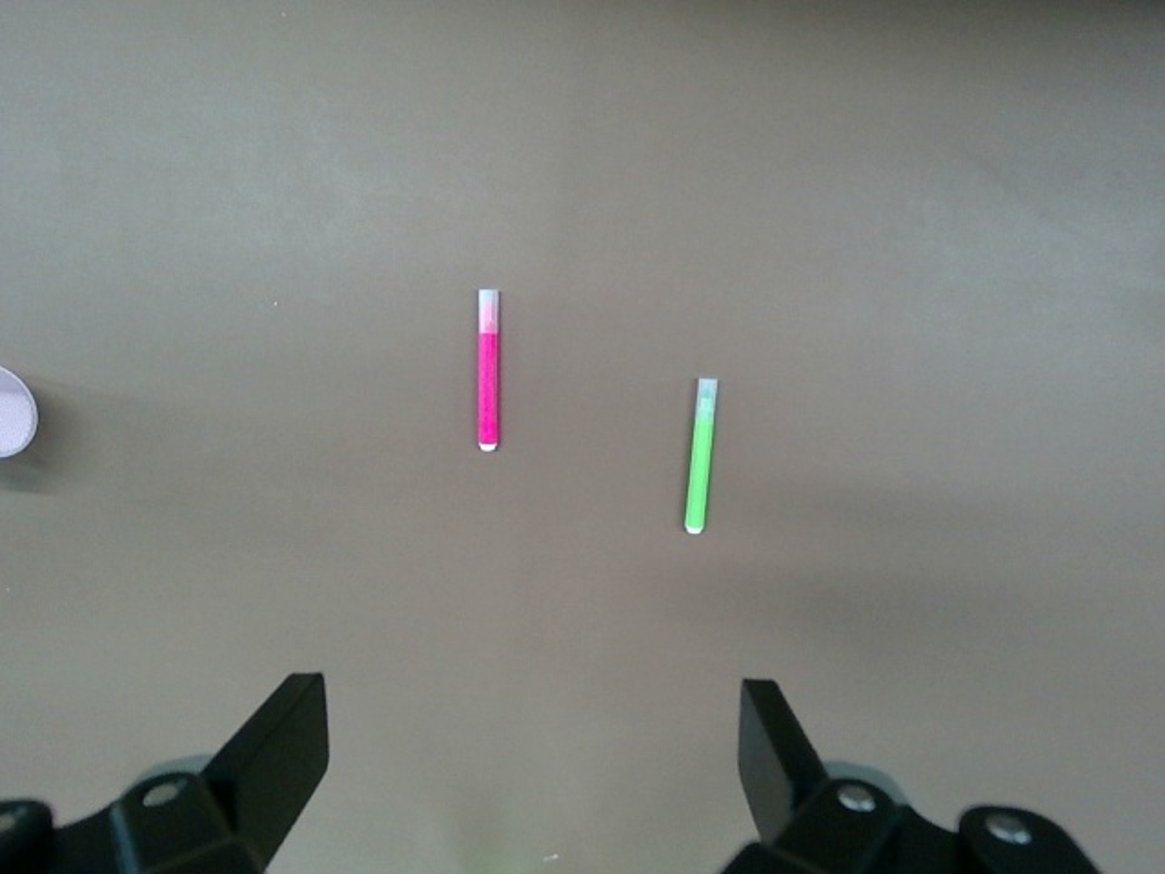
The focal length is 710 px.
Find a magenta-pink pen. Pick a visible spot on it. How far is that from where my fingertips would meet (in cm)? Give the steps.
Where the fingertips would meet: pixel (540, 696), depth ≈ 16.4 cm
Magenta-pink pen: pixel (486, 299), depth ≈ 57.7 cm
Forward = object depth - fingertip depth = 57.7 - 16.4 = 41.3 cm
Right of the fingertips ≈ -7.1 cm
Down from the fingertips ≈ -17.5 cm
Straight-line distance = sqrt(forward^2 + right^2 + down^2) = sqrt(41.3^2 + (-7.1)^2 + (-17.5)^2) = 45.4 cm
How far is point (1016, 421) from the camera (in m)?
0.593
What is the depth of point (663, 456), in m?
0.601
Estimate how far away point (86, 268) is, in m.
0.578
